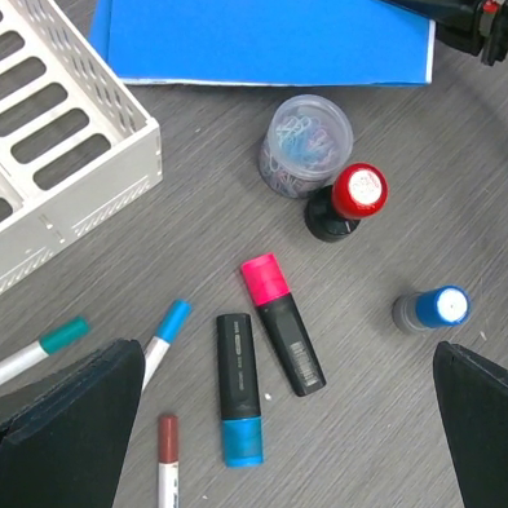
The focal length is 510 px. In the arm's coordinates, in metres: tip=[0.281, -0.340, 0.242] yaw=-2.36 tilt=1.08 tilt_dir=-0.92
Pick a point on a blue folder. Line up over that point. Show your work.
Blue folder: pixel (229, 30)
Going straight down, the gripper lands at: (219, 372)
Error right in the picture ≈ -0.002 m
Error up in the picture ≈ 0.243 m
Picture right, in the arm's axes = (cos(yaw), sin(yaw)) = (cos(-2.36), sin(-2.36)) = (-0.710, -0.704)
Picture up, in the arm's axes = (-sin(yaw), cos(yaw)) = (0.704, -0.710)
Move = error right · picture right + error up · picture up = -0.002 · (-0.710, -0.704) + 0.243 · (0.704, -0.710) = (0.172, -0.171) m
Goal = tip + move = (0.281, -0.340) + (0.172, -0.171) = (0.453, -0.511) m
Length of the move = √(0.172² + (-0.171)²) = 0.243 m
Lined up already (within 0.02 m)? 0.243 ≥ 0.02, so no
